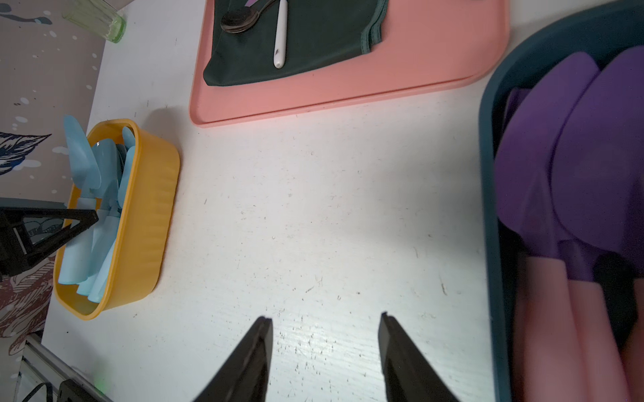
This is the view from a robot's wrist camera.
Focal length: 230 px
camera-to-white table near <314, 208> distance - 238 mm.
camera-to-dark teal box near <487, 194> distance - 120 mm.
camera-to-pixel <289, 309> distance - 234 mm.
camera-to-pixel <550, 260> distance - 127 mm.
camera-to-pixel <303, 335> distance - 224 mm.
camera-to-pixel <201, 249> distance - 301 mm.
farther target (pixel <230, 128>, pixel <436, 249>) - Pixel <230, 128>.
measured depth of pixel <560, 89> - 133 mm.
